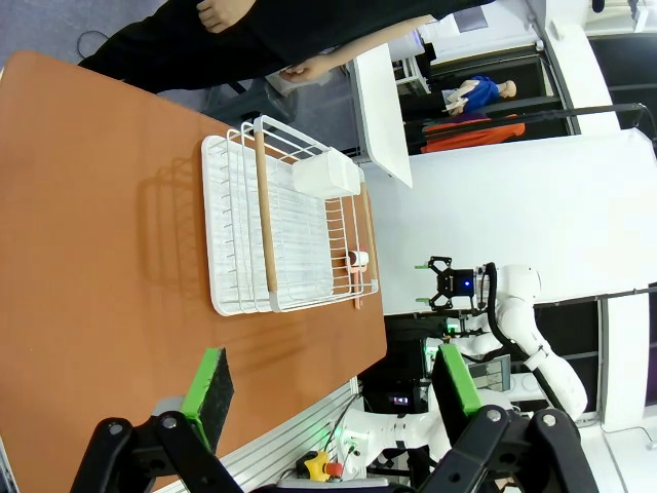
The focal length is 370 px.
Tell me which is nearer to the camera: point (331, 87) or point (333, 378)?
point (333, 378)

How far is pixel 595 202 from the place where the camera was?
177.6 cm

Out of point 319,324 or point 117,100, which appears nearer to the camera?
point 117,100

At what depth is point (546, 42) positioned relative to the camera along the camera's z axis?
9.635 feet

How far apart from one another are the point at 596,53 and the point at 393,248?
3.322 metres

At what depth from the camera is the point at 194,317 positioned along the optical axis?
1.737 feet

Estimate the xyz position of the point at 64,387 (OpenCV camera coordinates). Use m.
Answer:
(-0.296, 0.152, 0.323)

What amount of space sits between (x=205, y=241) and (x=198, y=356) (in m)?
0.183

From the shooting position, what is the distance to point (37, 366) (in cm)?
29.9

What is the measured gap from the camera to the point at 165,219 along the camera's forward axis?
1.665ft

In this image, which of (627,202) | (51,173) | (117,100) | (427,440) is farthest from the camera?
(627,202)

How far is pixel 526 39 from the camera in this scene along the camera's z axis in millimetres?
3106

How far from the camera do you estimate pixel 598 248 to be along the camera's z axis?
180.2cm

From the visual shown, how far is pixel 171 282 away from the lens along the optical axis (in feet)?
1.650

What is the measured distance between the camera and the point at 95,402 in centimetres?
35.7

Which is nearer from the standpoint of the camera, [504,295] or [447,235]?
[504,295]

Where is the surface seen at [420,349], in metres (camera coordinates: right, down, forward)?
(0.543, 0.575, 2.099)

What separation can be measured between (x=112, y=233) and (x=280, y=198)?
41.4 centimetres

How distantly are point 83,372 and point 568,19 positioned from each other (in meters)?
4.409

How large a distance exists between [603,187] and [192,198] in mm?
2196

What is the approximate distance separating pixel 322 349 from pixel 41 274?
651 millimetres

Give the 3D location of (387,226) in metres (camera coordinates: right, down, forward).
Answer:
(0.370, -0.159, 2.303)

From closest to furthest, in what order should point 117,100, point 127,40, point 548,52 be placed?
point 117,100, point 127,40, point 548,52
